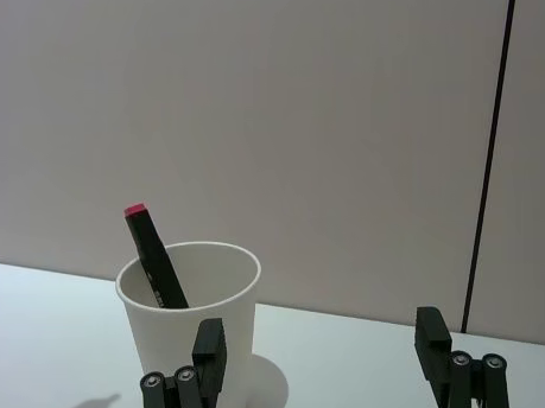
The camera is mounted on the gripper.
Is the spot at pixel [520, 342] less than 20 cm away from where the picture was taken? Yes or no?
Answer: No
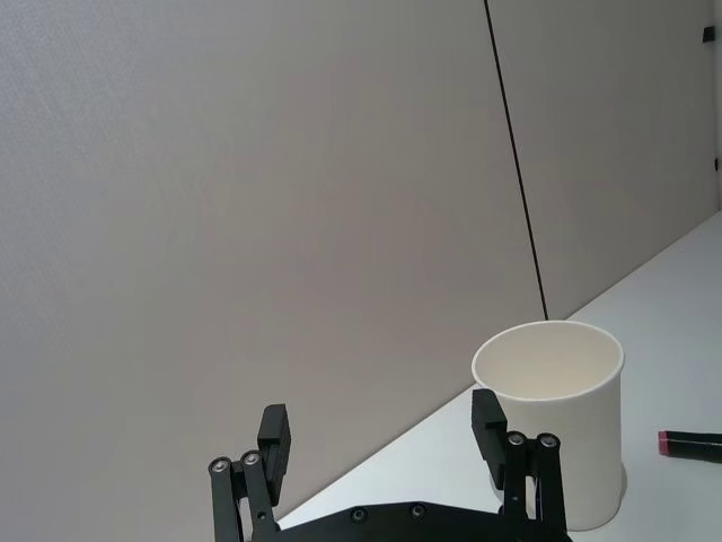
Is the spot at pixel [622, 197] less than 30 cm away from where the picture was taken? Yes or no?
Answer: No
